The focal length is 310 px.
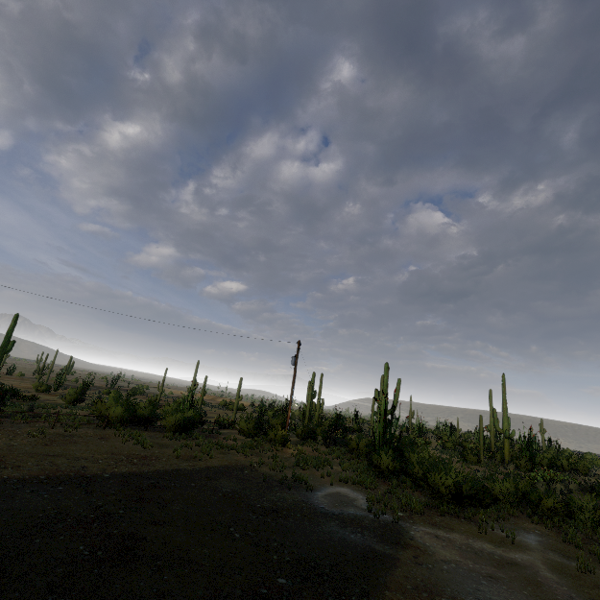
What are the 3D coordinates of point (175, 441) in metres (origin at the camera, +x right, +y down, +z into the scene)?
(-7.55, 8.66, 18.53)

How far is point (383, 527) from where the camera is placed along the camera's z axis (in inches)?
396

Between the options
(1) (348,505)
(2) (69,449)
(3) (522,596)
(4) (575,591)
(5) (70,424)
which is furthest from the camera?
(5) (70,424)

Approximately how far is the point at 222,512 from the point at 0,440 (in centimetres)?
1094

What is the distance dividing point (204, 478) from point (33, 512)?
6.10 m

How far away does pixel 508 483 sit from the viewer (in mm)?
15562

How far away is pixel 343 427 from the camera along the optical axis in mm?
48929

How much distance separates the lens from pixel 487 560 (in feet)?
29.0

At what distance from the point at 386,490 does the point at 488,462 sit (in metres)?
27.2

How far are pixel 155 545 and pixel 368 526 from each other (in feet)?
21.7

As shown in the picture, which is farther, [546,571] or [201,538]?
[546,571]

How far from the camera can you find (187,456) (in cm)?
1562

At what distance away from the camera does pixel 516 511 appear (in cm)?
1546

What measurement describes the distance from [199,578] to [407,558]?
5581mm

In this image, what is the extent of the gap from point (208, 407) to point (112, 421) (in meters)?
58.3

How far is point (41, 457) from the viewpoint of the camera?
36.8ft

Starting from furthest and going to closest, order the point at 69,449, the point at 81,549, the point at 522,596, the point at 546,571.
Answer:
the point at 69,449, the point at 546,571, the point at 522,596, the point at 81,549

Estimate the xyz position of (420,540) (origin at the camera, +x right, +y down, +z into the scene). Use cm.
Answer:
(379, 760, 948)

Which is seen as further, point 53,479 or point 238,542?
point 53,479

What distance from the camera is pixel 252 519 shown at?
28.8 ft

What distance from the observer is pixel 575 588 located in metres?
7.94

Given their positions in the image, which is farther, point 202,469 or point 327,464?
point 327,464

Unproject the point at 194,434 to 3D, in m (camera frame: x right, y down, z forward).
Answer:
(-6.99, 9.04, 20.29)
